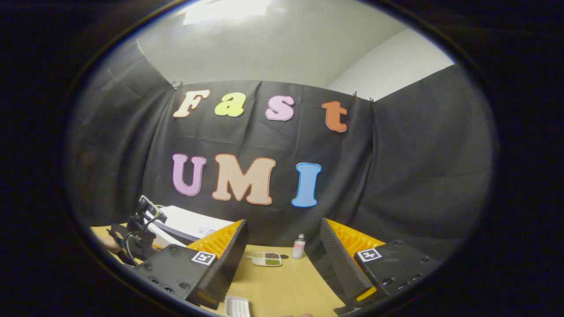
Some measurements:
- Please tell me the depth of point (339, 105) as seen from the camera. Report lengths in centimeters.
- 93.5 cm
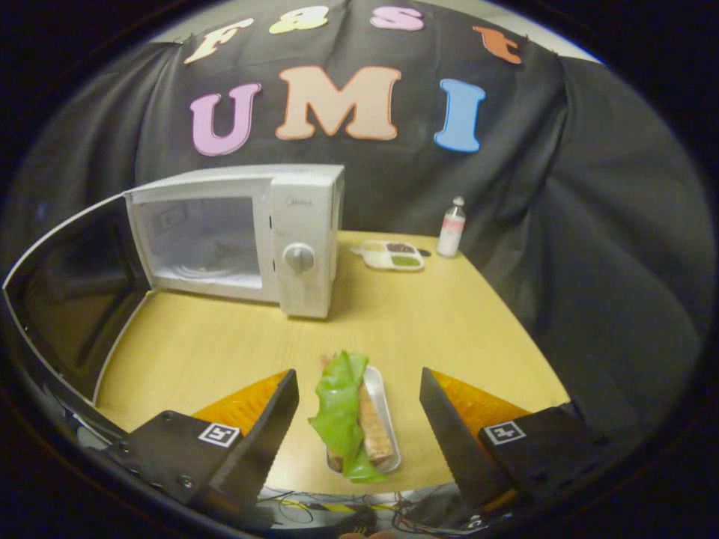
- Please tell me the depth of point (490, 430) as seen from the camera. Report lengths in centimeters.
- 6.4 cm
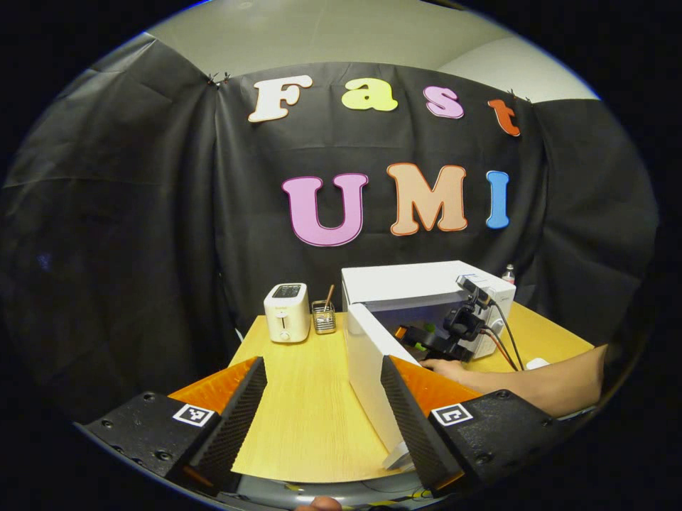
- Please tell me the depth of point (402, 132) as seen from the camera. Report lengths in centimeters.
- 75.6 cm
